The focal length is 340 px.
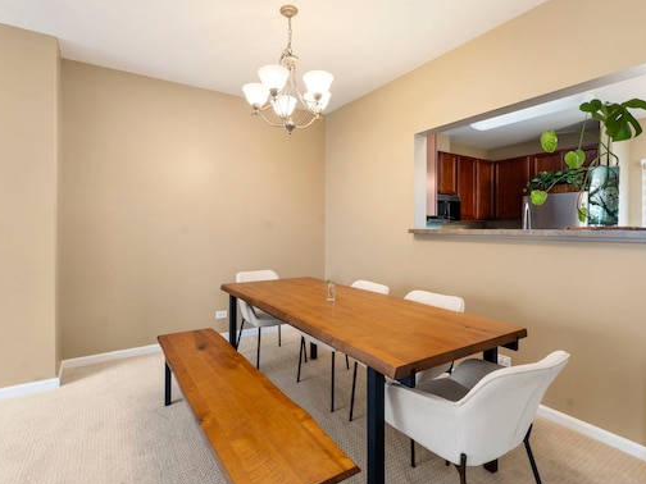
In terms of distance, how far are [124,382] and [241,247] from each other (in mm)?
1656

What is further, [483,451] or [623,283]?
[623,283]

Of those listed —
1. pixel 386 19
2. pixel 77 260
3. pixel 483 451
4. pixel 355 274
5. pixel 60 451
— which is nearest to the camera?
pixel 483 451

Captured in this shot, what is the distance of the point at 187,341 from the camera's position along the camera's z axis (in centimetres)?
232

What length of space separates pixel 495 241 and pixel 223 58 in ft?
8.71

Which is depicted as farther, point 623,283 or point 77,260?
point 77,260

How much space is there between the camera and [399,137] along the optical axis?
3228 millimetres

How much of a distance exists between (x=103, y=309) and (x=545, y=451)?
3.47m

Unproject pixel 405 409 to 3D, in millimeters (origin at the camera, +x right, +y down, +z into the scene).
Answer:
(322, 655, 1359)

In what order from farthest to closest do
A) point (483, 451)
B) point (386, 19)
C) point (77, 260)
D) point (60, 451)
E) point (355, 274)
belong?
point (355, 274), point (77, 260), point (386, 19), point (60, 451), point (483, 451)

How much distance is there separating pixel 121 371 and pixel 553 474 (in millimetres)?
3054

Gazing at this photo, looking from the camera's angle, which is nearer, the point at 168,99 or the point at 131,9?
the point at 131,9

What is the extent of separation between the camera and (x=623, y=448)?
1.95m

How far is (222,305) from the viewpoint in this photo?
12.0ft

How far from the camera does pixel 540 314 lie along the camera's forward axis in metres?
2.29

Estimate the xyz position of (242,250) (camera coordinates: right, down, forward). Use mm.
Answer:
(-908, 89, 3764)

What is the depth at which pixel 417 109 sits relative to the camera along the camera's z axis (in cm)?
302

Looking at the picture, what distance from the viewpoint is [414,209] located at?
3129 mm

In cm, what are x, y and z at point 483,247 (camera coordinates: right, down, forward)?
(122, 4, 261)

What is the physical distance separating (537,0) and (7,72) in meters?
3.64

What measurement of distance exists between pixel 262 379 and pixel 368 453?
63cm

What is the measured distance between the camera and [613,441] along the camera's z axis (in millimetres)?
1989

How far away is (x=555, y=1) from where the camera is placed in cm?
209
